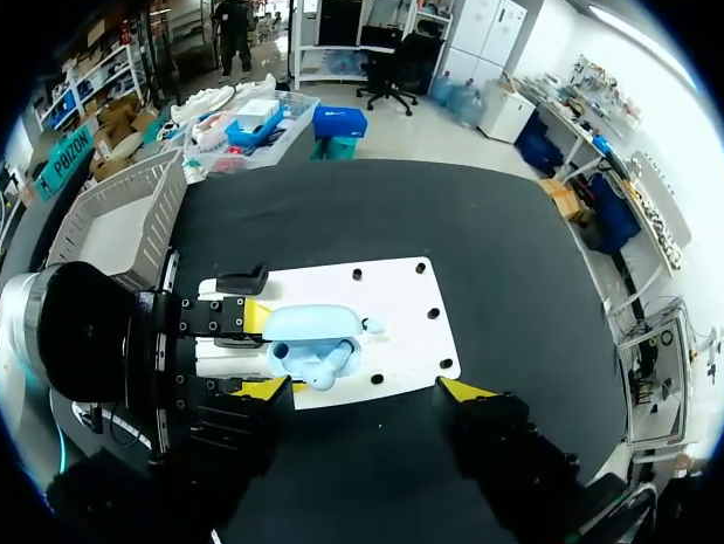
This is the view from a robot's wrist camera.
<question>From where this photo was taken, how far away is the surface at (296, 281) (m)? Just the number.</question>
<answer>0.280</answer>
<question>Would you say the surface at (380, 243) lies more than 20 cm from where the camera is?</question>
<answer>Yes.</answer>
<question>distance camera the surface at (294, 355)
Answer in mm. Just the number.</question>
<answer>118</answer>
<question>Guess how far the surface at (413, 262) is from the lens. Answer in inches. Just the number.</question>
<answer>12.3</answer>
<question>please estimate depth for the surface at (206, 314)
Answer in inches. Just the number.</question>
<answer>4.6</answer>
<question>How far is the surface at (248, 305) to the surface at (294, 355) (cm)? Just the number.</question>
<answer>3.6</answer>
